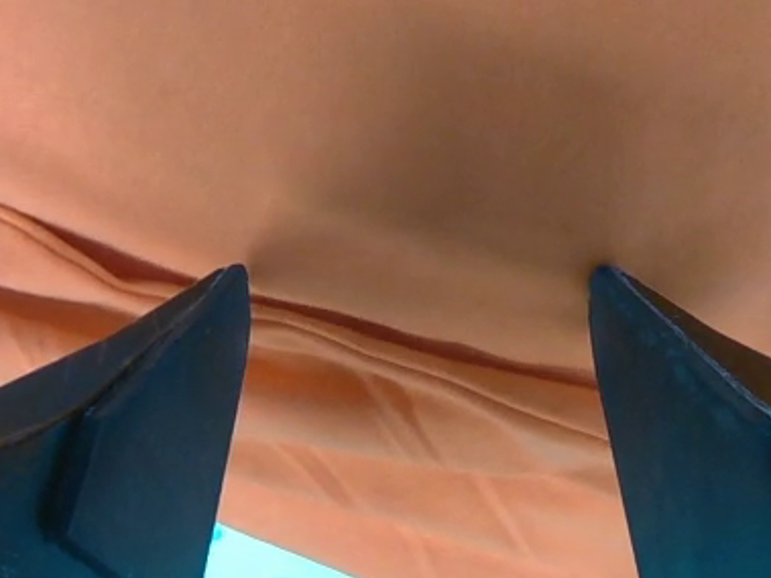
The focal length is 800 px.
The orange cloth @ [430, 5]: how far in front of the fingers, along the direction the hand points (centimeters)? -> 1.7 cm
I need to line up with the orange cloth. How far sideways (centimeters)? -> right by 0.2 cm
